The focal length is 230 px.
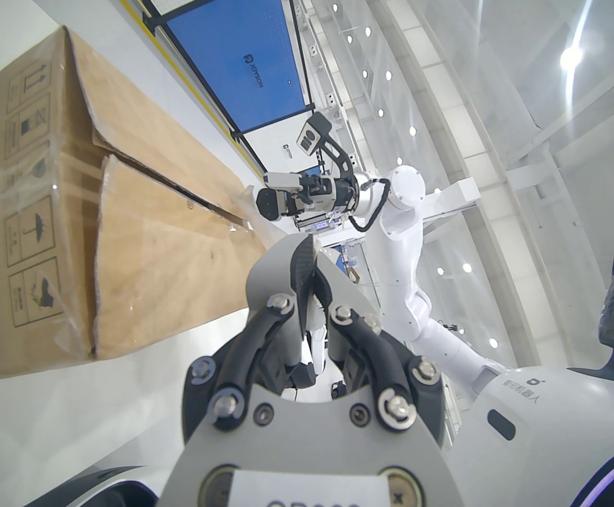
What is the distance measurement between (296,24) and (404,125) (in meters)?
4.39

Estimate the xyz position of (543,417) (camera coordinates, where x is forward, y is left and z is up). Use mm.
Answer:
(267, -303, -216)

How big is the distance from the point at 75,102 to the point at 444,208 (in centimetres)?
562.6

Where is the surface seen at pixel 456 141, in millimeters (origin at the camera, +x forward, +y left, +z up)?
(4359, -2803, 2194)

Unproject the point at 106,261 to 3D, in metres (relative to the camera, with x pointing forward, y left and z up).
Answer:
(0.132, 0.125, -0.005)

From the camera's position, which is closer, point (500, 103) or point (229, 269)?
point (229, 269)

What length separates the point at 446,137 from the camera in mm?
4711

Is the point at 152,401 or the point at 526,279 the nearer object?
the point at 152,401

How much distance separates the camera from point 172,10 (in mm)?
1579

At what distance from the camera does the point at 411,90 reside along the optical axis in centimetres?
506.6

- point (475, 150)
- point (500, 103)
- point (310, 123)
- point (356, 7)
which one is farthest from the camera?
point (356, 7)

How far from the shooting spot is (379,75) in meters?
5.62

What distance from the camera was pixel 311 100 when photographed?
276.0cm

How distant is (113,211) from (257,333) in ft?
0.42

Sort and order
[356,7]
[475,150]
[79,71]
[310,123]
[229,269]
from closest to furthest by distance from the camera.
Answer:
[79,71]
[229,269]
[310,123]
[475,150]
[356,7]

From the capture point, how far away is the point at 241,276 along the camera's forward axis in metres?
0.33

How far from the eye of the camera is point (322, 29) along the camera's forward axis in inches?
239.01

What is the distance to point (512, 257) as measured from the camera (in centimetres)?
426.3

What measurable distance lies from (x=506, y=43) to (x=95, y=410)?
565.0cm

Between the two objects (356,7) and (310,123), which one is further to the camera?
(356,7)

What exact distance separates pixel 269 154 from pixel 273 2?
190.9 cm

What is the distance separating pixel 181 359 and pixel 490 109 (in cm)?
573.7

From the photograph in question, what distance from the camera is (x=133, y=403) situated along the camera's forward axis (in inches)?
10.99
